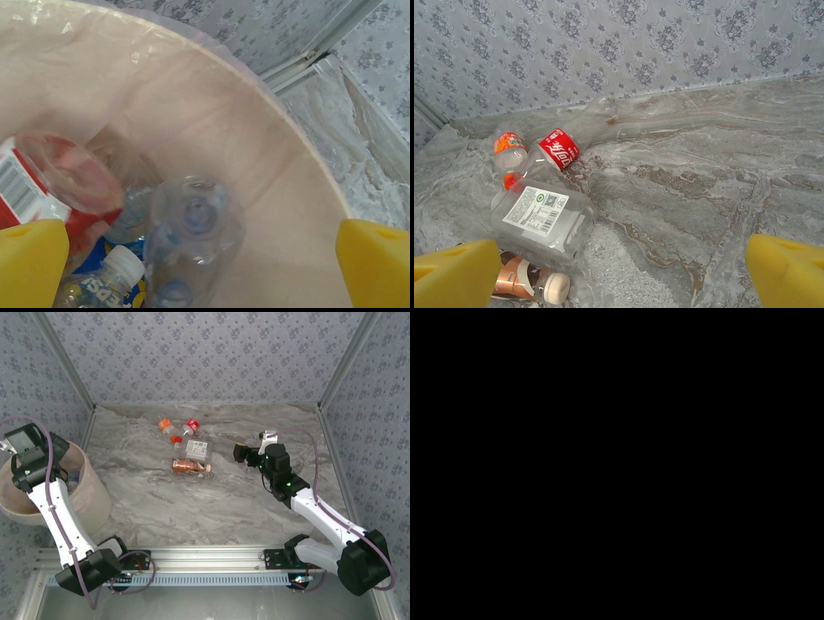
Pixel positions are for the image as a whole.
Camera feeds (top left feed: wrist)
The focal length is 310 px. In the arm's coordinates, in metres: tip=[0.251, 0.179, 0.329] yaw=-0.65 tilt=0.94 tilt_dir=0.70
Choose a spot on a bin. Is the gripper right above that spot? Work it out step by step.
Bin: pixel (279, 137)
Going straight down, the gripper lands at: (139, 257)
Offset right in the picture ≈ 0.046 m
Offset up in the picture ≈ 0.047 m
Picture right, in the arm's axes = (cos(yaw), sin(yaw)) = (cos(-0.65), sin(-0.65)) = (0.796, -0.605)
Picture up, in the arm's axes = (-sin(yaw), cos(yaw)) = (0.605, 0.796)
Move = offset right × picture right + offset up × picture up = 0.046 × (0.796, -0.605) + 0.047 × (0.605, 0.796) = (0.065, 0.010) m
Target = tip + move = (0.251, 0.179) + (0.065, 0.010) = (0.316, 0.189) m
Distance to move = √(0.065² + 0.010²) = 0.066 m
Lined up (within 0.02 m)? 0.066 ≥ 0.02, so no
